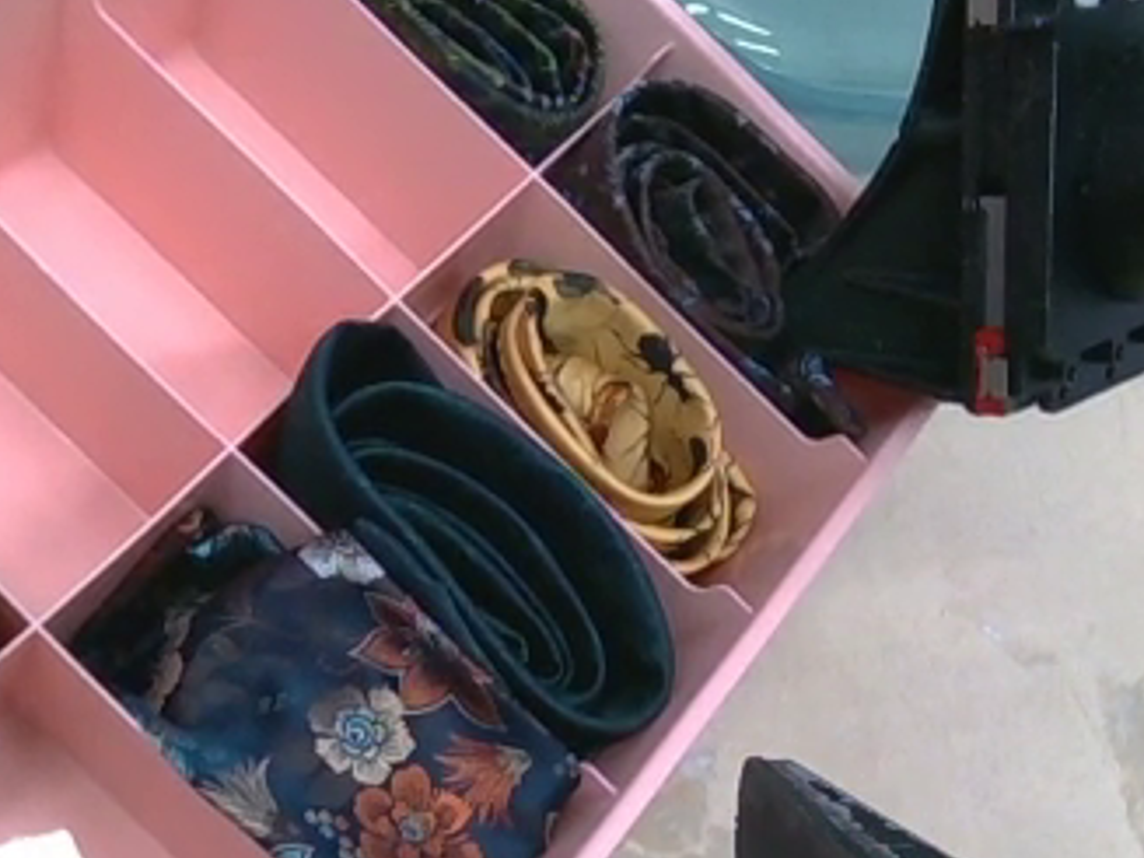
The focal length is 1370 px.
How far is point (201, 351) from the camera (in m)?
0.379
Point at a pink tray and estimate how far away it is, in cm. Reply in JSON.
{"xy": [50, 218], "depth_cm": 37.5}
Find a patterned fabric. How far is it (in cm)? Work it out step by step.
Location: (292, 681)
Opposite edges: (235, 822), (433, 624)
Size in the image = √((433 - 235)² + (822 - 624)²) = 280 px
Real size ≈ 5.8 cm
Distance = focal length · real size / size in the image = 1370 · 5.8 / 280 = 28.4 cm
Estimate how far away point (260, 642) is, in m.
0.287
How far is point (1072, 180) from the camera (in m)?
0.281
